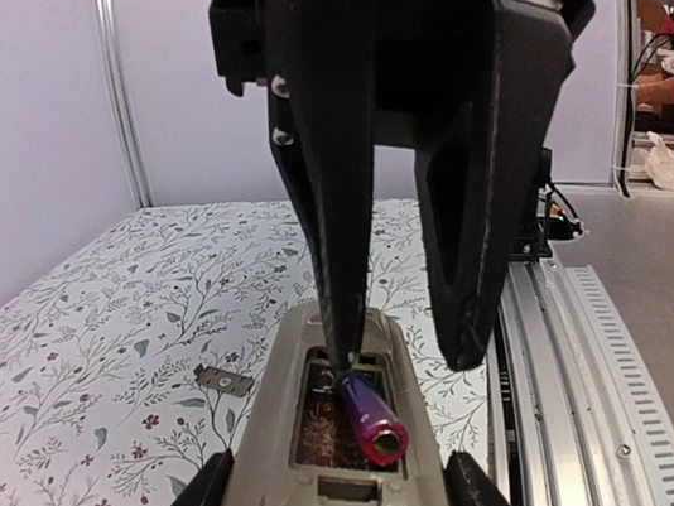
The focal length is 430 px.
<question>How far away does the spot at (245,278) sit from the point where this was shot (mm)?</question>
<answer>About 554 mm.</answer>
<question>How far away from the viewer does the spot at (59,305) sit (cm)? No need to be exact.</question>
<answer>About 53 cm.</answer>
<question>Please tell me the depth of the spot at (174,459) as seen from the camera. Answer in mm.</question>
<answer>About 293 mm.</answer>
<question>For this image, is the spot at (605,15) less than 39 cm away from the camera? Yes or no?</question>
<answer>No.</answer>
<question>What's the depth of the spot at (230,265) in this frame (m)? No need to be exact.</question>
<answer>About 0.59 m.</answer>
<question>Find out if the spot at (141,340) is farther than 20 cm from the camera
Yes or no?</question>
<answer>Yes.</answer>
